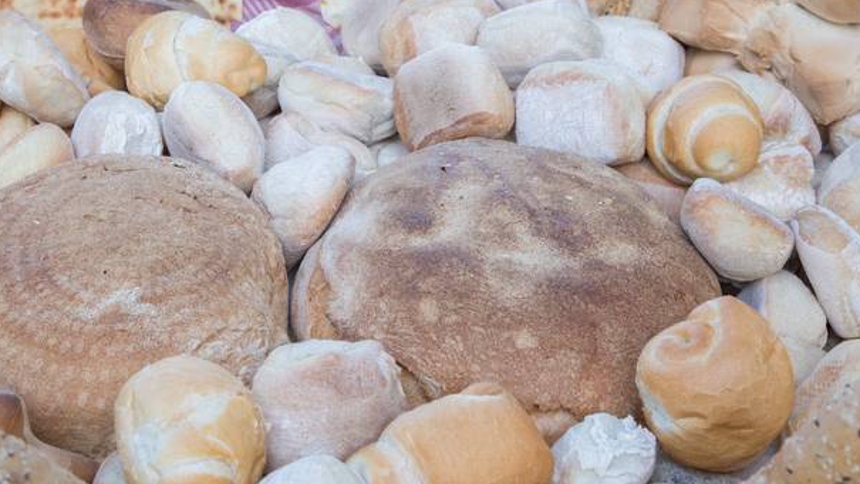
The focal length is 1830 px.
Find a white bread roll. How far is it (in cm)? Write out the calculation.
Location: (458, 460)
Opposite edges: (350, 466), (546, 447)
Apparent size = √((546 − 350)² + (466 − 447)²) = 197 px
True size ≈ 9.9 cm
Distance from the camera = focal length × true size / apparent size = 1830 × 9.9 / 197 = 92.0 cm
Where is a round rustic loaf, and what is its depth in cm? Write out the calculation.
Location: (505, 275)
Opposite edges: (309, 254), (718, 292)
Apparent size = √((718 − 309)² + (292 − 254)²) = 411 px
True size ≈ 23.3 cm
Distance from the camera = focal length × true size / apparent size = 1830 × 23.3 / 411 = 103.7 cm
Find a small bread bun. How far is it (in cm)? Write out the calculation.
Location: (715, 386)
Opposite edges: (701, 469), (731, 296)
Apparent size = √((731 − 701)² + (469 − 296)²) = 176 px
True size ≈ 9.0 cm
Distance from the camera = focal length × true size / apparent size = 1830 × 9.0 / 176 = 93.6 cm
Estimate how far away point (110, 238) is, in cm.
105.6
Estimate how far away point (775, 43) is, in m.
1.212
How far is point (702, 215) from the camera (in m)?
1.066
